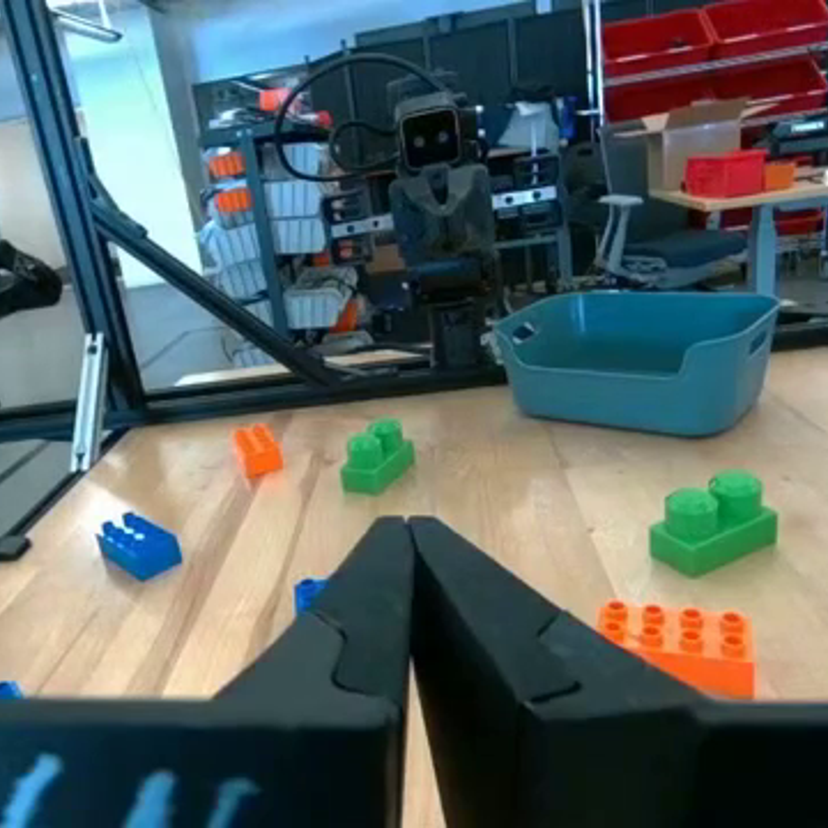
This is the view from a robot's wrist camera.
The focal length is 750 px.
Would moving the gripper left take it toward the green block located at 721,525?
No.
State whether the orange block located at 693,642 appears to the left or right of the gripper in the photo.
right
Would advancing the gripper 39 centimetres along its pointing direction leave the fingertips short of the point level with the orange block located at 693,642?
No.
